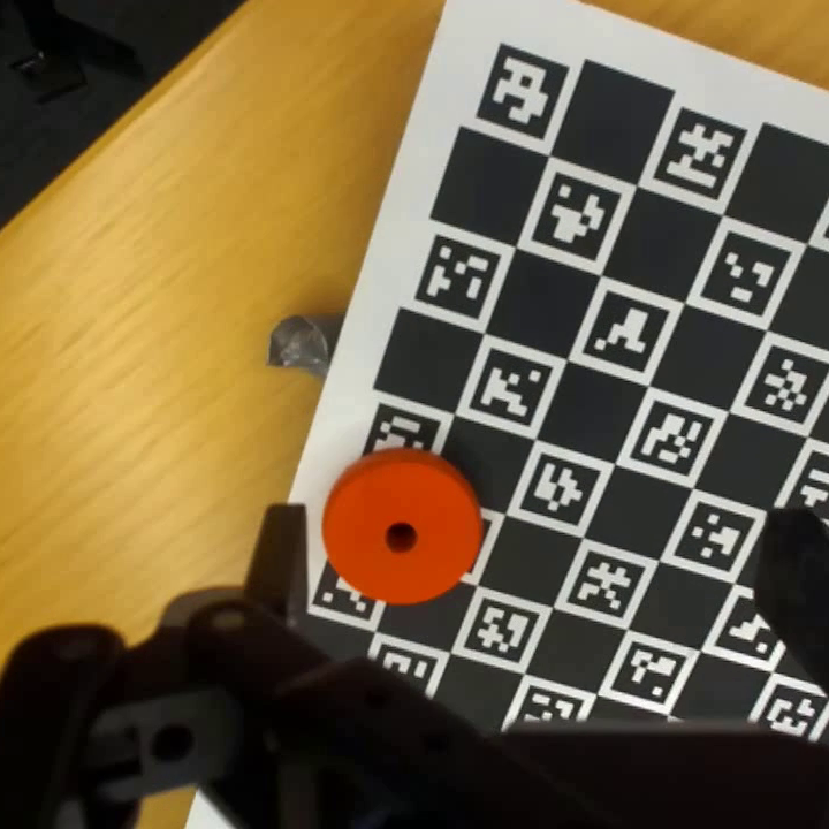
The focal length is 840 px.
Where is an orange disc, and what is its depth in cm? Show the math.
Position in the image: (401, 516)
Opposite edges: (322, 526), (481, 526)
Apparent size = 481 - 322 = 159 px
Real size ~ 3.7 cm
Distance = focal length * real size / apparent size = 840 * 3.7 / 159 = 19.5 cm
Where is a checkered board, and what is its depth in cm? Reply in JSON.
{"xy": [734, 303], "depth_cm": 18.8}
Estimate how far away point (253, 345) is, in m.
0.22
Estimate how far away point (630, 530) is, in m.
0.20
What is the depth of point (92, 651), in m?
0.11
